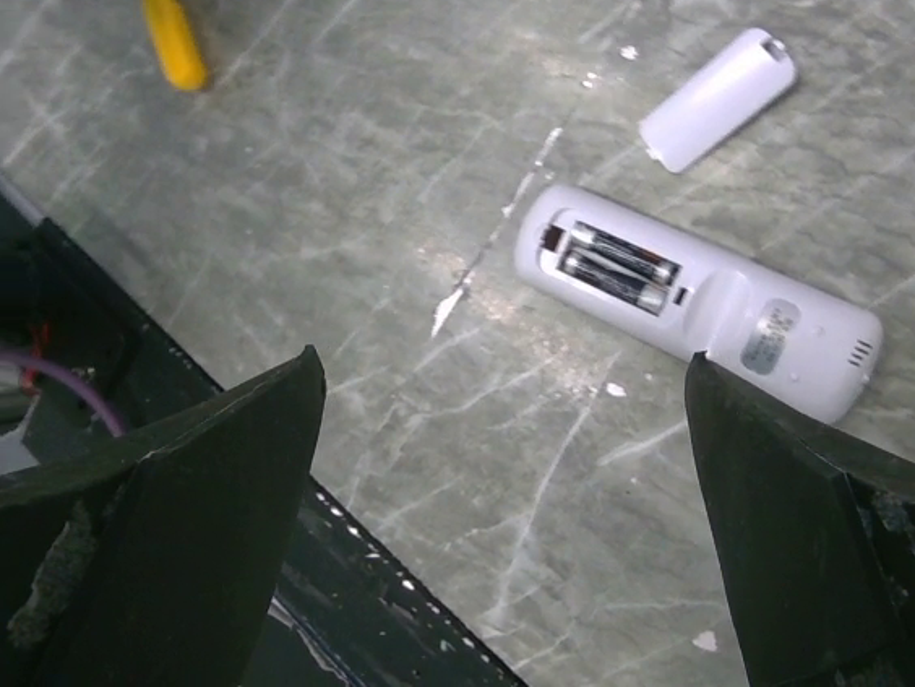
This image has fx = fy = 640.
Would a move to the left bring the gripper in line with the battery at (644, 263)?
a) Yes
b) No
=> b
In gripper-forward terms, how far away is the battery at (644, 263) from the tips?
a) 53 mm
b) 33 mm
c) 86 mm
=> c
